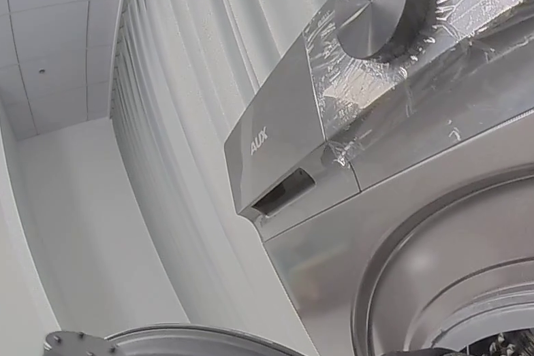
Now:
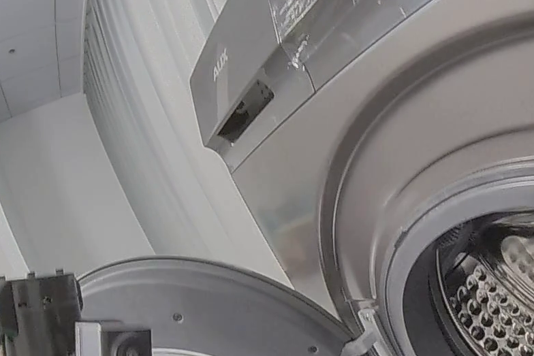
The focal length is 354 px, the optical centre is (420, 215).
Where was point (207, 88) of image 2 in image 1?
[243, 159]
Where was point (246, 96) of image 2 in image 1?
[285, 180]
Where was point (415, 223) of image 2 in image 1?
[454, 326]
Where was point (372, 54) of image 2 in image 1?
[422, 169]
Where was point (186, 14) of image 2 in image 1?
[220, 65]
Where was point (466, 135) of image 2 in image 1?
[510, 252]
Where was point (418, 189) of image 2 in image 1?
[458, 293]
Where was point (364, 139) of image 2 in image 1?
[406, 241]
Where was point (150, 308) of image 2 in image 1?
out of view
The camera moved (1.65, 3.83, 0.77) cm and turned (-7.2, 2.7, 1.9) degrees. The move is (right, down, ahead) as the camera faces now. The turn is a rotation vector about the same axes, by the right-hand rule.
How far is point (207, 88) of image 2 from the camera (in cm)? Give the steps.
In image 1: (243, 159)
Lens distortion: too large to triangulate
Depth by eye ≈ 30.8 cm
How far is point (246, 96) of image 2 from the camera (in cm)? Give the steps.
In image 1: (285, 180)
Lens distortion: too large to triangulate
Depth by eye ≈ 26.1 cm
